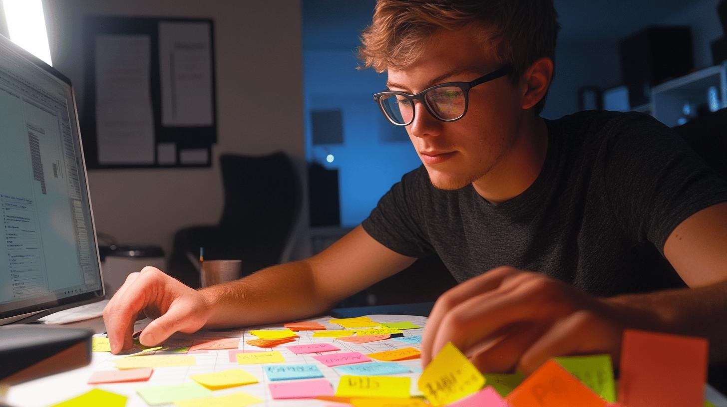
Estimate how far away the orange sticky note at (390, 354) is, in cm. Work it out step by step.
Opposite edges: (370, 357), (419, 350)
Real span ≈ 6.5 cm
Span in pixels = √((419 - 370)² + (357 - 350)²) = 49 px
Focal length ≈ 560 px
Depth = focal length × real span / span in pixels = 560 × 6.5 / 49 = 74.3 cm
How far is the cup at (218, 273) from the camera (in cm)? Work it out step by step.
Opposite edges: (199, 273), (241, 270)
Real span ≈ 9.0 cm
Span in pixels = √((241 - 199)² + (273 - 270)²) = 42 px
Depth = focal length × real span / span in pixels = 560 × 9.0 / 42 = 120.0 cm
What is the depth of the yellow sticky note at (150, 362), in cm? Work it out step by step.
Opposite edges: (115, 362), (195, 359)
Real span ≈ 10.4 cm
Span in pixels = √((195 - 115)² + (362 - 359)²) = 80 px
Depth = focal length × real span / span in pixels = 560 × 10.4 / 80 = 72.8 cm
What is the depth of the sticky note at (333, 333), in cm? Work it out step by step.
Opposite edges: (312, 334), (354, 333)
Real span ≈ 6.9 cm
Span in pixels = √((354 - 312)² + (334 - 333)²) = 42 px
Depth = focal length × real span / span in pixels = 560 × 6.9 / 42 = 92.0 cm
